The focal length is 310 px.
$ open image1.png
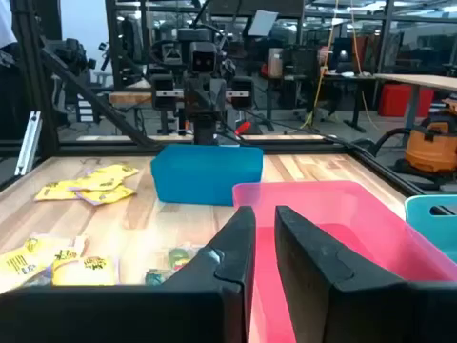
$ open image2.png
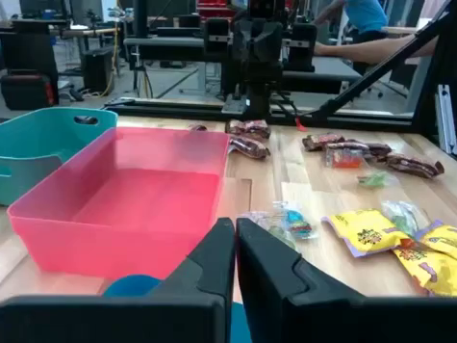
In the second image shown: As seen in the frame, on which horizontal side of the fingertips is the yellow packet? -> right
